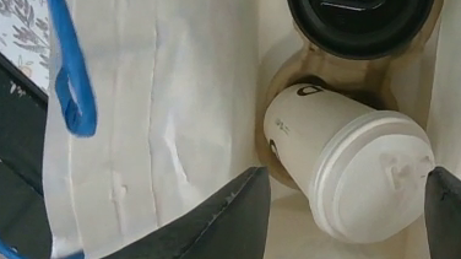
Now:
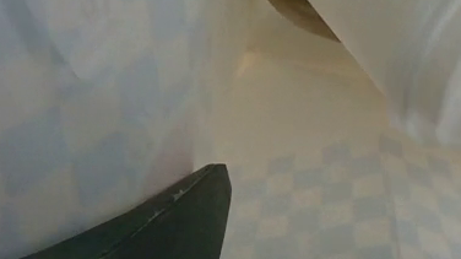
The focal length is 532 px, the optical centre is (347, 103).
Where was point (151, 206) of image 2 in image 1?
on the gripper
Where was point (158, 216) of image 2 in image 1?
on the gripper
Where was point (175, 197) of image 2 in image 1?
on the gripper
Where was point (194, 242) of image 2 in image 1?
on the gripper
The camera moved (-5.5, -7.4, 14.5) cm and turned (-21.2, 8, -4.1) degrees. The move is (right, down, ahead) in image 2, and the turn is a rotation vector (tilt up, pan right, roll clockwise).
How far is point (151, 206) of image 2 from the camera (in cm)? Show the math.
In image 1: it moves with the camera, so can't triangulate
Depth by eye ~ 10.9 cm
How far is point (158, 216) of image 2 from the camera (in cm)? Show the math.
In image 1: it moves with the camera, so can't triangulate
Depth by eye ~ 10.2 cm
